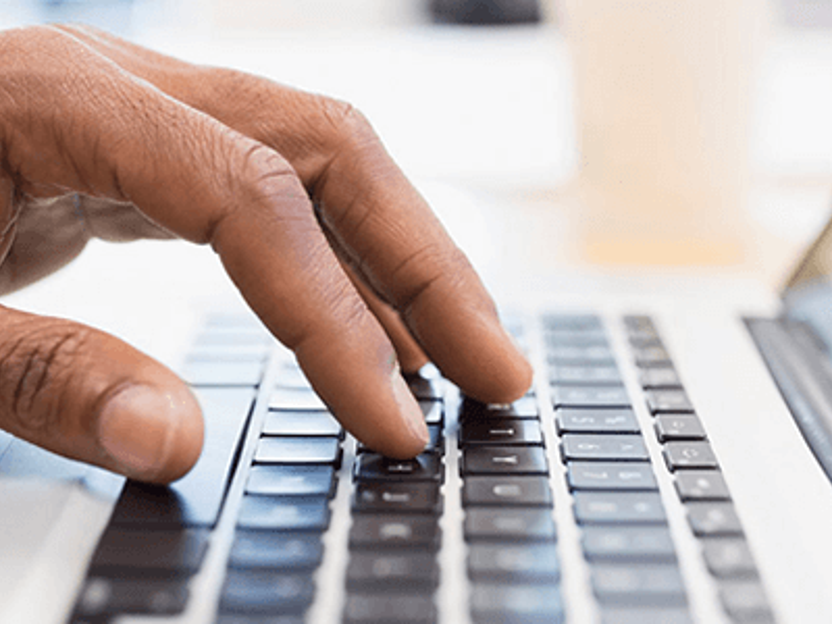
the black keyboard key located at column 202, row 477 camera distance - 305 mm
